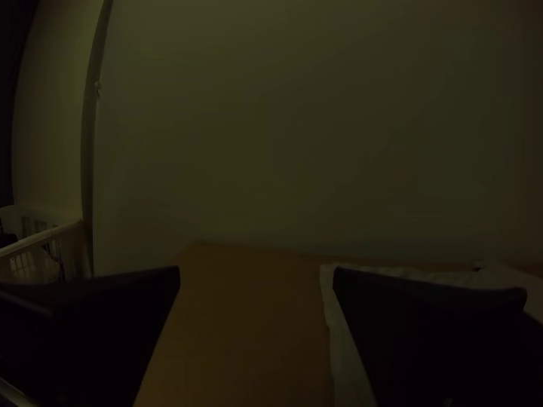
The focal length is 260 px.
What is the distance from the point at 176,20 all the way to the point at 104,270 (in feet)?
2.52

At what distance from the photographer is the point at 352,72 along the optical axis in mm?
511

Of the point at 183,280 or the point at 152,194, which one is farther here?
the point at 152,194

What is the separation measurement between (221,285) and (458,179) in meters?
0.59

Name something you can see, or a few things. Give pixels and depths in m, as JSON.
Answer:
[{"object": "shirt", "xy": [344, 347], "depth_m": 0.247}]

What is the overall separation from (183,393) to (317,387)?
12.2 cm

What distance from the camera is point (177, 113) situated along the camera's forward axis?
0.57 meters

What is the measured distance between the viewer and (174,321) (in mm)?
277

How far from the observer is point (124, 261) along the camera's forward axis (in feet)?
2.18

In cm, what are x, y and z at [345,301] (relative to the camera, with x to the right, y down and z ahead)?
(3.0, 4.0, 9.8)

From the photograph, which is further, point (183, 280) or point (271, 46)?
point (271, 46)

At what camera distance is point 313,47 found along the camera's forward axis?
509mm

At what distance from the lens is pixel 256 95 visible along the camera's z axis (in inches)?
21.48

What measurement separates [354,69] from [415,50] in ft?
0.60

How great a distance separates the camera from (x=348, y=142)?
0.54 meters

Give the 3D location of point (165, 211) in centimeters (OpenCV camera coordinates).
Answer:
(-26.6, 2.0, 62.0)

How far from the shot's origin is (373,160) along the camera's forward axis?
21.45 inches

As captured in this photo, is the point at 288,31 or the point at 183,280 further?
the point at 288,31
